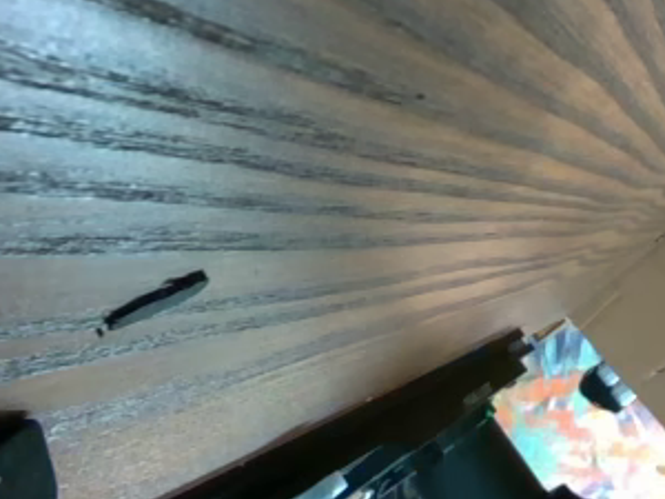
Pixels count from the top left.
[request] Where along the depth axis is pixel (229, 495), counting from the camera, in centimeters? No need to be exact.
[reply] Approx. 25 cm.
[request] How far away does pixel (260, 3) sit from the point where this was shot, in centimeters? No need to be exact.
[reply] Approx. 5 cm.
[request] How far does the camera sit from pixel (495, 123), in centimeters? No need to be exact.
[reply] Approx. 11 cm.
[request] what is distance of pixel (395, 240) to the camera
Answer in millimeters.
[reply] Approx. 133 mm.
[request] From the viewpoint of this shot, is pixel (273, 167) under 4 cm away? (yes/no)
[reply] No.
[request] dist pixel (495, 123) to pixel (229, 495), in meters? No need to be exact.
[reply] Approx. 0.18 m.
